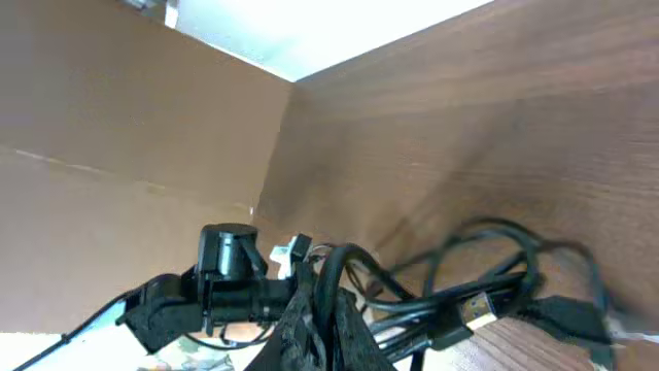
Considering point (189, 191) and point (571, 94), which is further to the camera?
point (189, 191)

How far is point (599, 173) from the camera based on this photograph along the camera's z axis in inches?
11.29

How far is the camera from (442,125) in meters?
0.462

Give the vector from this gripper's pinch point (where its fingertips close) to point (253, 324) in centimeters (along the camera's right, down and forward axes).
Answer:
(-9.2, 14.2, 32.7)

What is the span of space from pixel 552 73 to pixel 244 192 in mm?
828

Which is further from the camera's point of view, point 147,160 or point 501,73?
point 147,160

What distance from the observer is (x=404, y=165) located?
1.663 ft

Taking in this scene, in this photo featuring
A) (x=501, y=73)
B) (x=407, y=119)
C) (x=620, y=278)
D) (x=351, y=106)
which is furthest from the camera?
(x=351, y=106)

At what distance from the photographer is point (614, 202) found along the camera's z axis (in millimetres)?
273

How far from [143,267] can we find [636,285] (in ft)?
3.228

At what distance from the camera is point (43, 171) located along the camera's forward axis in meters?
0.781

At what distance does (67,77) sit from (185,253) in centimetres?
52.1

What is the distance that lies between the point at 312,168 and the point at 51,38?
0.674 metres

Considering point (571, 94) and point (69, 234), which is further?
point (69, 234)

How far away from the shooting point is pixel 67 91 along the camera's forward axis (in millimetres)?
788

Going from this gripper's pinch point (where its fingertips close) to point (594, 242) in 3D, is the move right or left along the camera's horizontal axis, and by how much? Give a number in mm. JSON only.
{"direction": "right", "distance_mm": 224}

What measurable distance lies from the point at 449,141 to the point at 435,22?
215mm

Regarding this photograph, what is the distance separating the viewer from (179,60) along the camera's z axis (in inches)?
35.12

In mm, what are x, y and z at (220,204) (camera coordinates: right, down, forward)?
(-309, 60, 976)

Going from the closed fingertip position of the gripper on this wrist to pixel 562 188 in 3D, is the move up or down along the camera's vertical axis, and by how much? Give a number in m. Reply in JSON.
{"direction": "up", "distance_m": 0.031}

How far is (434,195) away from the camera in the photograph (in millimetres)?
441

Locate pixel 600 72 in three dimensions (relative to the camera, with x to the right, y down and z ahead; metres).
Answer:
(0.255, -0.104, 0.308)

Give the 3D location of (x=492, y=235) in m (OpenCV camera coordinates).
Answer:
(0.177, 0.055, 0.355)

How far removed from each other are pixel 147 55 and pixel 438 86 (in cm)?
75.0

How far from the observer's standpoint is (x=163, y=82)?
879 millimetres

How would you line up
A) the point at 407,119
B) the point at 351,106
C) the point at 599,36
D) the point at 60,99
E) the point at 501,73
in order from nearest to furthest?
the point at 599,36
the point at 501,73
the point at 407,119
the point at 351,106
the point at 60,99

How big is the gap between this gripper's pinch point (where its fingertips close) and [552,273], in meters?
0.290
